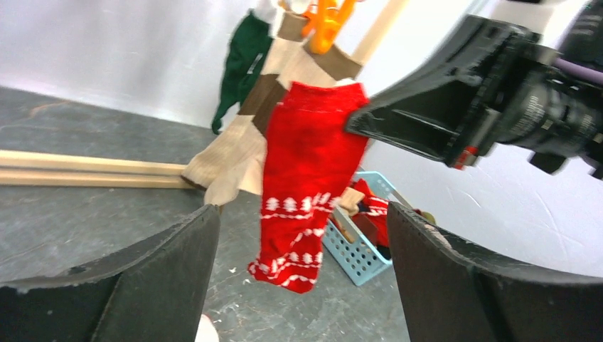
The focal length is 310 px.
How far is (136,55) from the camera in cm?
53.4

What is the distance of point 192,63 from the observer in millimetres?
593

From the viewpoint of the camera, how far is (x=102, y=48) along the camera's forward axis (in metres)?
0.502

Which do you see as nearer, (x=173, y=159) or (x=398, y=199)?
(x=173, y=159)

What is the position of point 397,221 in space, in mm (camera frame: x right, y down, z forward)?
(38, 21, 129)

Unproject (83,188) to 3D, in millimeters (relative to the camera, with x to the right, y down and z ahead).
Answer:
(-288, 21, 393)

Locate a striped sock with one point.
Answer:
(284, 78)

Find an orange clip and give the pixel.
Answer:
(323, 21)

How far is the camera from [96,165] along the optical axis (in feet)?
1.250

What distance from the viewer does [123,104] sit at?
56.4cm

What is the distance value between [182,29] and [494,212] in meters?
0.812

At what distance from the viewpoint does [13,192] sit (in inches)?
13.52

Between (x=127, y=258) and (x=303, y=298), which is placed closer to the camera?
(x=127, y=258)

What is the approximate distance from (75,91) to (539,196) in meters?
0.972

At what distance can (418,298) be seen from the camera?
0.107 metres

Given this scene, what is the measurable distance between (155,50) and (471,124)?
1.764ft

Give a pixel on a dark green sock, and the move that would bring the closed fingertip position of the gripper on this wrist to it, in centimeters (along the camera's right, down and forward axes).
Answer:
(242, 64), offset (-8.8, -16.9, 27.9)

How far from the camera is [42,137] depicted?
1.374 ft

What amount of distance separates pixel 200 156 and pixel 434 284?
0.412m

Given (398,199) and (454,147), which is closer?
(454,147)
